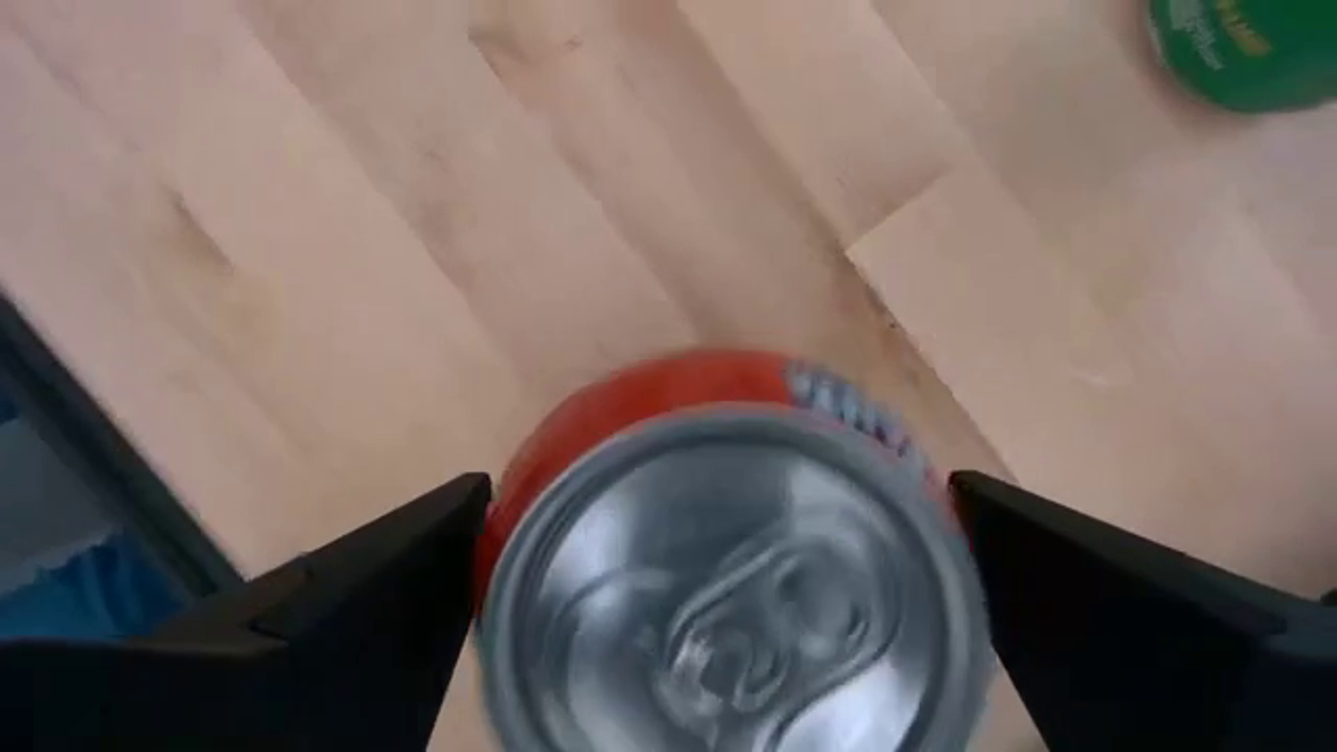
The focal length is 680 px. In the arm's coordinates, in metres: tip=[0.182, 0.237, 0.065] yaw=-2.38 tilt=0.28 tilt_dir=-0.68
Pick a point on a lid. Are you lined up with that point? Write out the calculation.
Lid: pixel (736, 608)
Where the gripper would land: (727, 495)
Gap right in the image ≈ -0.001 m
Gap up in the image ≈ -0.002 m
Image right, in the arm's axes = (cos(yaw), sin(yaw)) = (cos(-2.38), sin(-2.38)) = (-0.724, -0.690)
Image up, in the arm's axes = (-sin(yaw), cos(yaw)) = (0.690, -0.724)
Move = gap right × image right + gap up × image up = -0.001 × (-0.724, -0.690) + (-0.002) × (0.690, -0.724) = (-0.001, 0.002) m
Goal = tip + move = (0.182, 0.237) + (-0.001, 0.002) = (0.181, 0.239) m
Length of the move = √((-0.001)² + 0.002²) = 0.002 m
Lined up (within 0.02 m)? 0.002 < 0.02, so yes
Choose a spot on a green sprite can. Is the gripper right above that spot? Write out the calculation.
Green sprite can: pixel (1246, 49)
Where the gripper would land: (727, 495)
Gap right in the image ≈ 0.123 m
Gap up in the image ≈ 0.091 m
Image right, in the arm's axes = (cos(yaw), sin(yaw)) = (cos(-2.38), sin(-2.38)) = (-0.724, -0.690)
Image up, in the arm's axes = (-sin(yaw), cos(yaw)) = (0.690, -0.724)
Move = gap right × image right + gap up × image up = 0.123 × (-0.724, -0.690) + 0.091 × (0.690, -0.724) = (-0.026, -0.151) m
Goal = tip + move = (0.182, 0.237) + (-0.026, -0.151) = (0.156, 0.086) m
Length of the move = √((-0.026)² + (-0.151)²) = 0.153 m
Lined up (within 0.02 m)? 0.153 ≥ 0.02, so no
